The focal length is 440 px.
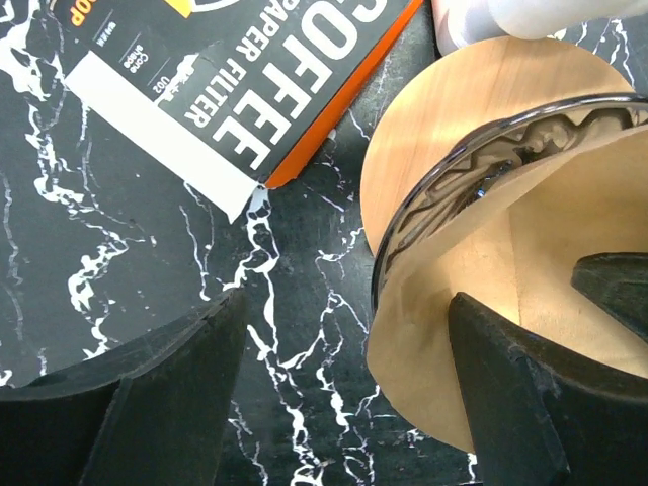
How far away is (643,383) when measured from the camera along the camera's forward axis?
0.231 feet

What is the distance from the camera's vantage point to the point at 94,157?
0.290 m

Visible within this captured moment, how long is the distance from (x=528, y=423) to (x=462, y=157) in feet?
0.222

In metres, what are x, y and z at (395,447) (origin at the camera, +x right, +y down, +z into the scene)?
(0.056, 0.158, 0.332)

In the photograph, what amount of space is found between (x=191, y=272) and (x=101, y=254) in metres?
0.063

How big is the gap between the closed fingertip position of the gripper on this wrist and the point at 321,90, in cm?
11.9

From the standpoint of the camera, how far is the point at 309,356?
317 millimetres

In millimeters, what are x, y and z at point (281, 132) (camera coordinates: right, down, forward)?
(-21, -57, 227)

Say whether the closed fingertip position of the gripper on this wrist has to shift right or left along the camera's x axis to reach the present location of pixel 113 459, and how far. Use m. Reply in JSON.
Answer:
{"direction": "left", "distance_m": 0.041}

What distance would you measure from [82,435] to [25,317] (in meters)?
0.320

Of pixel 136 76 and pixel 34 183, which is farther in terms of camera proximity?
pixel 34 183

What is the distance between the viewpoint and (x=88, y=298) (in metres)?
0.318

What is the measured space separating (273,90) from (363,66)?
0.047 metres

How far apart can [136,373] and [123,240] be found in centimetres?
24.6

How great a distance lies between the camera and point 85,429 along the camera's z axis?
63 mm

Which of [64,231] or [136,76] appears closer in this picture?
[136,76]

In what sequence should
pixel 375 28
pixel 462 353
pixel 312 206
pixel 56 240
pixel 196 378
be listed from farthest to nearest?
pixel 56 240, pixel 312 206, pixel 375 28, pixel 462 353, pixel 196 378

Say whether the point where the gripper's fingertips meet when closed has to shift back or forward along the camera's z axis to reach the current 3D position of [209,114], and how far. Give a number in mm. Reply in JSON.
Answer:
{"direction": "forward", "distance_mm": 73}

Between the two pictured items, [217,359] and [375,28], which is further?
[375,28]

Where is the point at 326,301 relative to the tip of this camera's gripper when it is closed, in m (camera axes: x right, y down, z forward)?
(-0.005, 0.021, 0.156)

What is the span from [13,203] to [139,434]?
29.0 cm

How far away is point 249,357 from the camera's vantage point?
1.054 feet

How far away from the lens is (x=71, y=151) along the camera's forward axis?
29.1 centimetres

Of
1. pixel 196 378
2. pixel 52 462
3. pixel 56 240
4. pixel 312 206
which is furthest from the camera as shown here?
pixel 56 240

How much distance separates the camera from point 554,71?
15.8 centimetres

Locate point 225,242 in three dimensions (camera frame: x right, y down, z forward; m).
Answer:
(-0.065, 0.000, 0.299)

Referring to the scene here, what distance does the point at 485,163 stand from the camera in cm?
11.9
